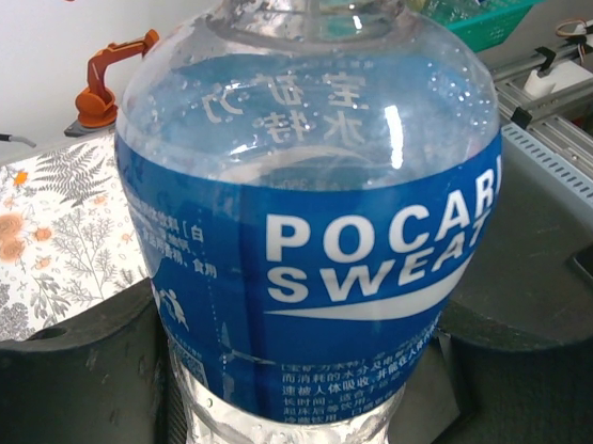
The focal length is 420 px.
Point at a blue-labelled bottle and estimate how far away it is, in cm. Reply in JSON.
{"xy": [310, 141], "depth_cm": 5.3}
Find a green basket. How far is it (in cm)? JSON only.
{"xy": [485, 31], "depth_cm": 76.0}
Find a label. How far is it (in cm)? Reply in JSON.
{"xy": [300, 299], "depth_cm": 5.8}
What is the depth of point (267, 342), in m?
0.063
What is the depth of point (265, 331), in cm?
6.2
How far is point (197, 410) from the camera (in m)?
0.091
